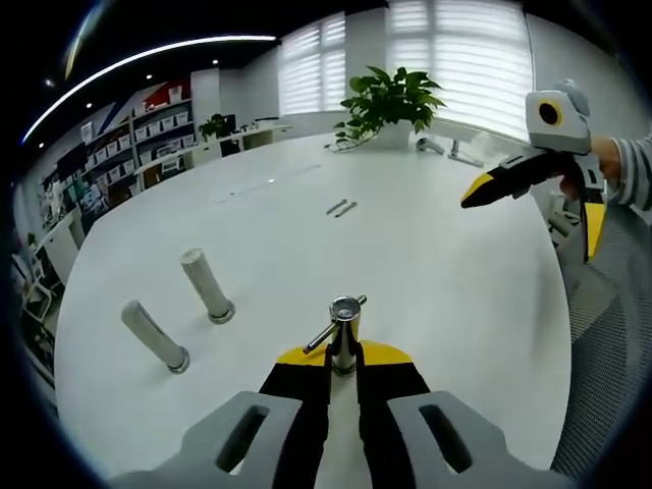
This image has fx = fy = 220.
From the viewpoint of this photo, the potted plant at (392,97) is 63.0 centimeters away.
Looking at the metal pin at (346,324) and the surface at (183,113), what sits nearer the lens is the metal pin at (346,324).
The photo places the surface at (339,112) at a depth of 276.5 centimeters.
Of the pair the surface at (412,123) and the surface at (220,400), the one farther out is the surface at (412,123).
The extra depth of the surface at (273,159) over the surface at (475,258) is 43.9 centimeters.
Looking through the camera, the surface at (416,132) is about 83.2 centimeters away.
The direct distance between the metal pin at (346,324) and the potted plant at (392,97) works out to 81.7 centimeters.
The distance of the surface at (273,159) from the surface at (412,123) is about 51.6 centimeters.
